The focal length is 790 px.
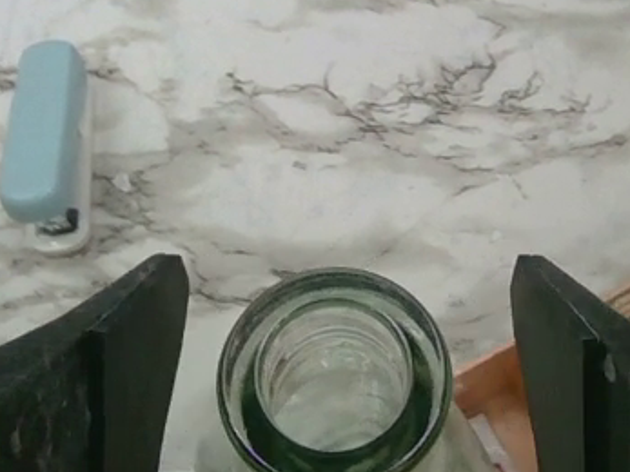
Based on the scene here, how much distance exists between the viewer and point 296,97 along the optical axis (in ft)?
1.41

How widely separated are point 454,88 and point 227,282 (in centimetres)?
16.2

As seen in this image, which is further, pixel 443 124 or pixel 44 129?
pixel 443 124

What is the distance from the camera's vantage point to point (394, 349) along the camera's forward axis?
0.353 feet

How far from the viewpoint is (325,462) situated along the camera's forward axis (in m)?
0.10

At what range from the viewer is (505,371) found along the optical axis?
30.1 cm

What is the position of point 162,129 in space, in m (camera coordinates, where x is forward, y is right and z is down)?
(0.423, -0.080, -0.057)

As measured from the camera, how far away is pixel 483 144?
1.346 feet

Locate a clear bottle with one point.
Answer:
(333, 387)

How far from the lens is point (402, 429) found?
0.10 meters

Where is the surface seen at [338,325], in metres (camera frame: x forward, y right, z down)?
(0.110, 0.004, 0.012)

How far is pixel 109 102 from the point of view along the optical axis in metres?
0.43

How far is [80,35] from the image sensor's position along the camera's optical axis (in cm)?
45.3

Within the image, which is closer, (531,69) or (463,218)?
(463,218)

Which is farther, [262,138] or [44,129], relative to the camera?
[262,138]

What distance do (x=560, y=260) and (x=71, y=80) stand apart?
25.6cm

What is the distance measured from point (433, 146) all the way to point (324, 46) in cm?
8.9

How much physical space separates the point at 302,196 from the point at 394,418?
302mm
